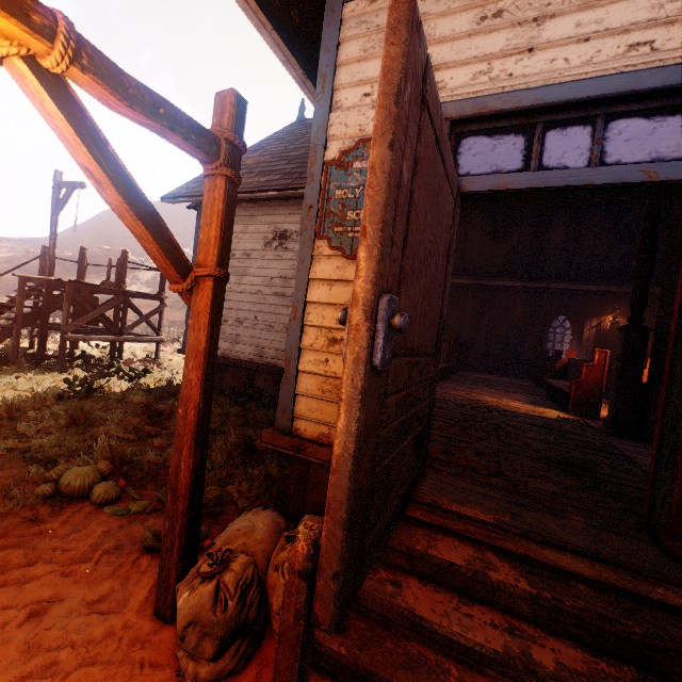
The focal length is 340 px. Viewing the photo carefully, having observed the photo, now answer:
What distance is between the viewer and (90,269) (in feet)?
153

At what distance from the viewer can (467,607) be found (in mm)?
1789

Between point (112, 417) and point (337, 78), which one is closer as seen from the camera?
point (337, 78)

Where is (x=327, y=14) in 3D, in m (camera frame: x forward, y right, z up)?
(3.11, -0.12, 2.98)

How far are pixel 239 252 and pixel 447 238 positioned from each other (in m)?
7.35

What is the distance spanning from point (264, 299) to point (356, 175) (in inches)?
224

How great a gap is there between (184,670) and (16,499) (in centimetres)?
270

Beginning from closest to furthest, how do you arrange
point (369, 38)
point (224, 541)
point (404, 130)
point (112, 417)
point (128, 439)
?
point (404, 130) → point (224, 541) → point (369, 38) → point (128, 439) → point (112, 417)

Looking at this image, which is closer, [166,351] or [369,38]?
[369,38]

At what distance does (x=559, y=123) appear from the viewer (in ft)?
7.73

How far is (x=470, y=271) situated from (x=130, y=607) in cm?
1597

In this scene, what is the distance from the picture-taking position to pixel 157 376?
9.86m

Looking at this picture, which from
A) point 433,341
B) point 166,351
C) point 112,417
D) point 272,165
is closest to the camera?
point 433,341

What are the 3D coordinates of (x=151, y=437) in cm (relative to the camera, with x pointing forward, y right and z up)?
(531, -294, -150)

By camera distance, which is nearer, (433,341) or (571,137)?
(433,341)

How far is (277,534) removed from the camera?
108 inches

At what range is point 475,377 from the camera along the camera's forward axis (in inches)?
469

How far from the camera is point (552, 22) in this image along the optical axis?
2391 millimetres

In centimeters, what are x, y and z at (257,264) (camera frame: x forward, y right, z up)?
(838, -206, 187)

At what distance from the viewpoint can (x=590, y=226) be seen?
12461 millimetres

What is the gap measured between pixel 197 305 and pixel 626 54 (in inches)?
126

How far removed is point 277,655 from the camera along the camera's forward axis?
1.27 m

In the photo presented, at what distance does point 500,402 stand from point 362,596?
19.3 ft
